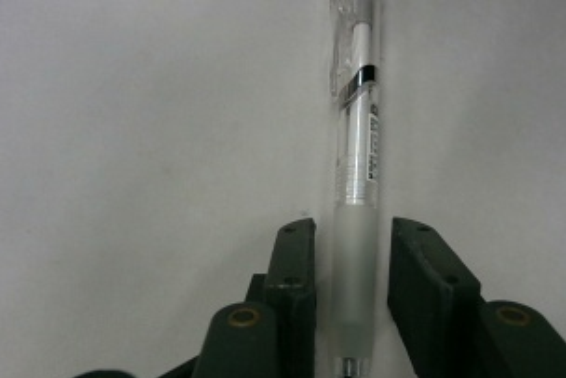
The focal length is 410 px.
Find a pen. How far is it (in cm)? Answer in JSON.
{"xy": [354, 69], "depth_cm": 11.8}
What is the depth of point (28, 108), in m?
0.123
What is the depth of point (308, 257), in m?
0.080
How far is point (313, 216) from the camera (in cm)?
11.6
